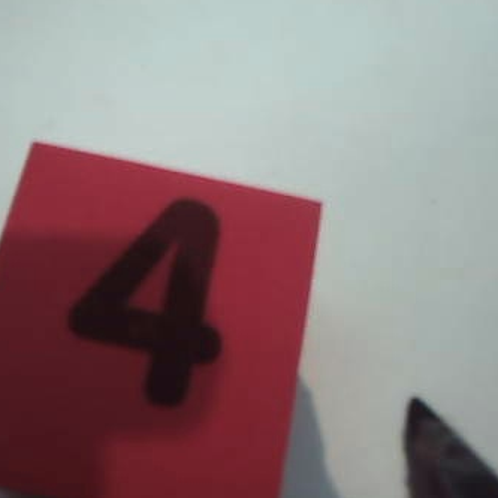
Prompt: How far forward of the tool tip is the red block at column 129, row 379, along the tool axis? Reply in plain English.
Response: Looking down the gripper's axis, the fingertips are behind the red block at column 129, row 379 by 0.6 centimetres.

